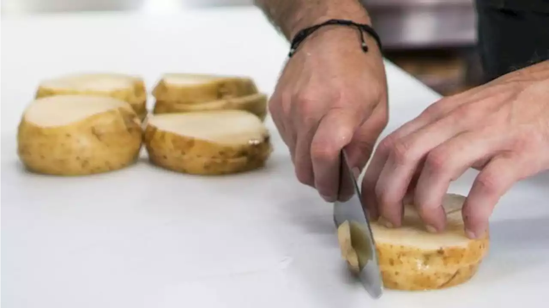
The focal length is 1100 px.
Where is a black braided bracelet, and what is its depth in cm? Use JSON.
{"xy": [339, 22], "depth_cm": 93.4}
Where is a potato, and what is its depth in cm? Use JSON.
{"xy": [422, 251], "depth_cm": 74.8}
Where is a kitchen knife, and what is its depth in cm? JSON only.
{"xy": [358, 229], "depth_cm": 76.8}
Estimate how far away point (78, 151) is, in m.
0.944
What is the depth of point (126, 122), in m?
0.976
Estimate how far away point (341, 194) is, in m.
0.821
